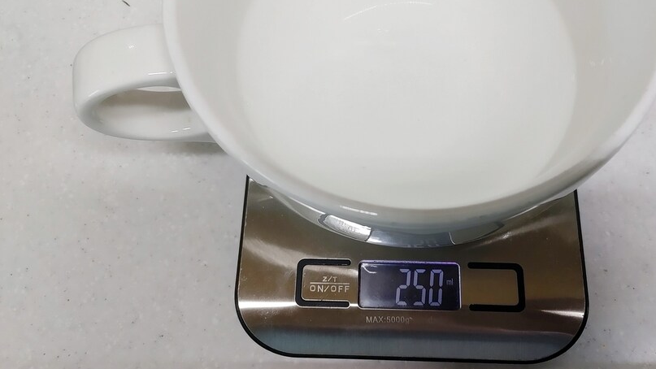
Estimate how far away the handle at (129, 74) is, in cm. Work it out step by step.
Edges: (79, 117), (199, 117)
True size ≈ 4.6 cm
Size in pixels = 199 − 79 = 120 px
Focal length ≈ 550 px
Distance = focal length × true size ÷ size in pixels = 550 × 4.6 ÷ 120 = 21.1 cm
